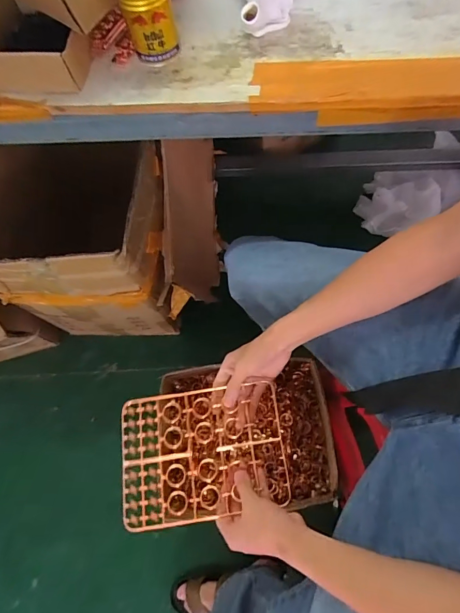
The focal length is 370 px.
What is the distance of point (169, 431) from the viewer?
0.549 meters

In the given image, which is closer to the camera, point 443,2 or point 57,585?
point 443,2

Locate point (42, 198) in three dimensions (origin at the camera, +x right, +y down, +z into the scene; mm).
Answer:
(-337, -199, 683)

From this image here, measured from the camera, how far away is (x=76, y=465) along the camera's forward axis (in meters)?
0.970

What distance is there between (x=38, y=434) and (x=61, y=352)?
217mm

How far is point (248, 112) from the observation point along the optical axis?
48.2 centimetres

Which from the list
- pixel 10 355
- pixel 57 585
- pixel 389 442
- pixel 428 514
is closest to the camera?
pixel 428 514

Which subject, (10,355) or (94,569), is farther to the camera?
(10,355)

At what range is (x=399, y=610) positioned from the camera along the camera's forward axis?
1.070 ft

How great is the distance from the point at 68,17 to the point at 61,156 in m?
0.251

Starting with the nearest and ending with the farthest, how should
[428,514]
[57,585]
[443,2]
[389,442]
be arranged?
[428,514]
[389,442]
[443,2]
[57,585]

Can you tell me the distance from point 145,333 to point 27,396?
34.4 cm

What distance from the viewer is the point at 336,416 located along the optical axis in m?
0.827

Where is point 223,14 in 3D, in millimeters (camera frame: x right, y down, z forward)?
(-8, -436, 521)

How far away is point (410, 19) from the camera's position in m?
0.473

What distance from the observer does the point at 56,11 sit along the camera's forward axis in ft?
1.448

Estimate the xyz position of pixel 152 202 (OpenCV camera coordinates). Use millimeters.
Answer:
(-160, -221, 777)

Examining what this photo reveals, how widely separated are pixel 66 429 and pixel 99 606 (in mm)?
398

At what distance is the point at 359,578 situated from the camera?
0.361 m

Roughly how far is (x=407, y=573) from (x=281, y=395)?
467 millimetres

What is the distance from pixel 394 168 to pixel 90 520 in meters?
1.243

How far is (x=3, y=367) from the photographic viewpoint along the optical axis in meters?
1.085

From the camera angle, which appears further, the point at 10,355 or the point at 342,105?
the point at 10,355
